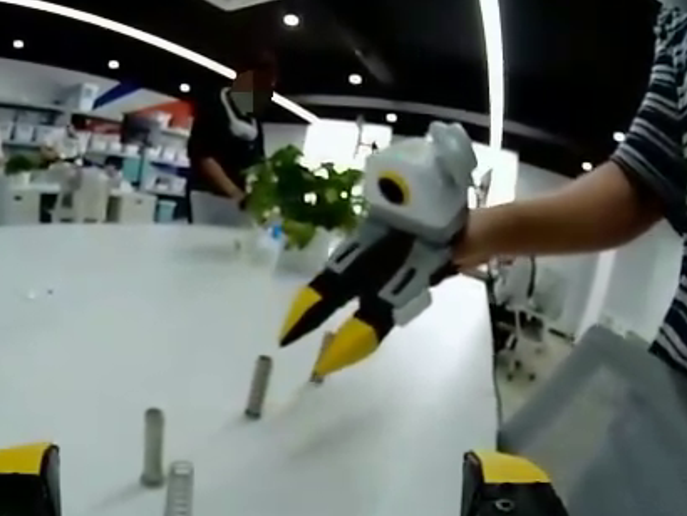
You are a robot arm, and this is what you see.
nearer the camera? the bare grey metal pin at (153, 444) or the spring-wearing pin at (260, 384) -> The bare grey metal pin, it seems.
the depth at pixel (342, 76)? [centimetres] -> 440.4 cm from the camera.
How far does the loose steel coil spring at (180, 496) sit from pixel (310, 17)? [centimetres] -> I get 390.1 cm.
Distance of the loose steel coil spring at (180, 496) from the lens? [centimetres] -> That's 16.4 cm.
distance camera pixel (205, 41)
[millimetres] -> Close to 3605 mm.
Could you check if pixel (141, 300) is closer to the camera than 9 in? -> no
